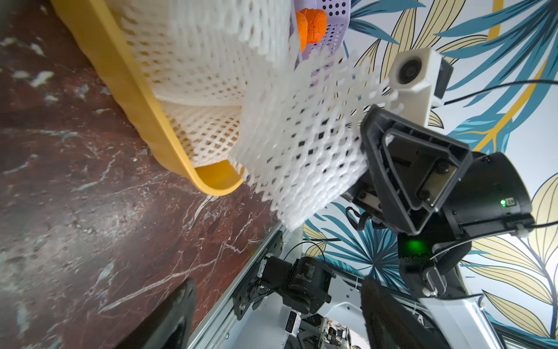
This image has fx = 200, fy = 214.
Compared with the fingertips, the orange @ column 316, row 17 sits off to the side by 7 centimeters right.
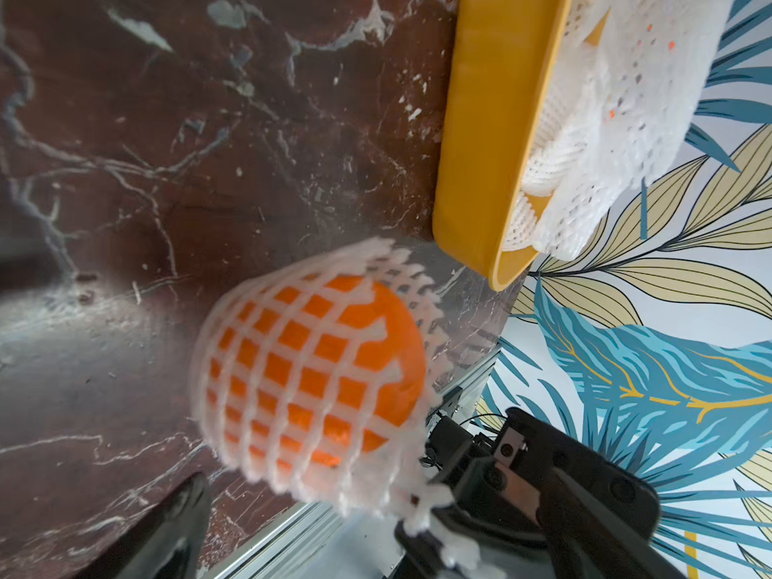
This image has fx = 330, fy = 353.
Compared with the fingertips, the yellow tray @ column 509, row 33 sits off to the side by 7 centimeters right.
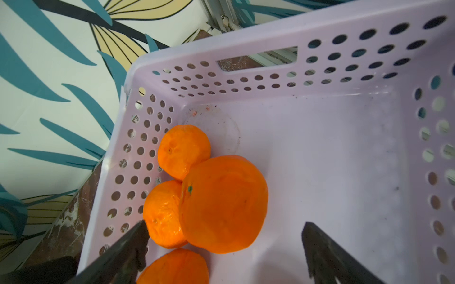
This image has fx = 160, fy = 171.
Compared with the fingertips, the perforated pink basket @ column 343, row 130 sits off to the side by 11 centimeters right.
